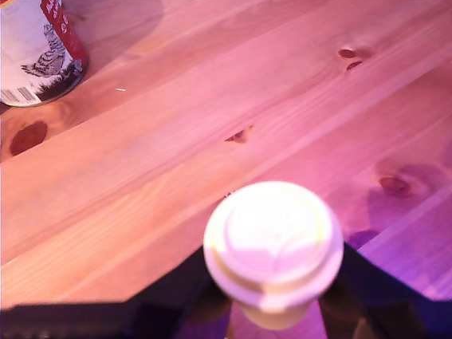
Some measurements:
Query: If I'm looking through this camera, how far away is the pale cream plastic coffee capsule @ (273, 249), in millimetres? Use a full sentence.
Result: The pale cream plastic coffee capsule @ (273, 249) sits 82 millimetres from the camera.
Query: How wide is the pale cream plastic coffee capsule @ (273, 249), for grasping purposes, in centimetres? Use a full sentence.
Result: To grasp the pale cream plastic coffee capsule @ (273, 249), the gripper must open about 3.2 centimetres.
